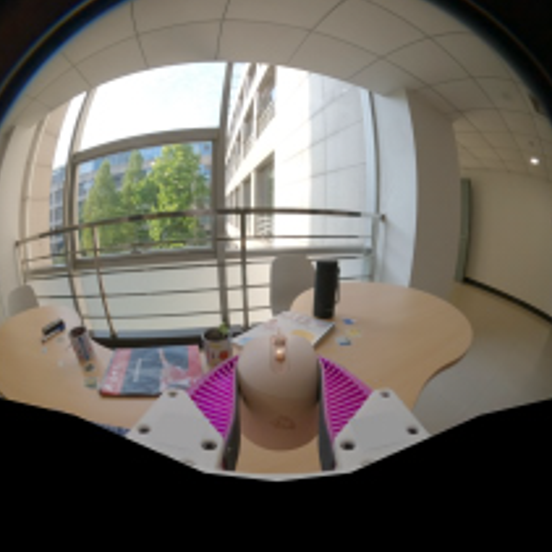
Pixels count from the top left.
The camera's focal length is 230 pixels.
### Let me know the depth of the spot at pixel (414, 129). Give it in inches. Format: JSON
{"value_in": 56.9}

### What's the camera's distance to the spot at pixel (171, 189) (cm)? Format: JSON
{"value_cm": 165.8}

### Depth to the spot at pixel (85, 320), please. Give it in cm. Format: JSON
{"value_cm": 161.7}

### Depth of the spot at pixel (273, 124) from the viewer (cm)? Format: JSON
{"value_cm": 199.3}

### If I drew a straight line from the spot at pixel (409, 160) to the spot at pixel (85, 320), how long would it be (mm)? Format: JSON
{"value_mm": 3438}

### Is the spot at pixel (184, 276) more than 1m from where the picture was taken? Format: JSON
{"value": true}

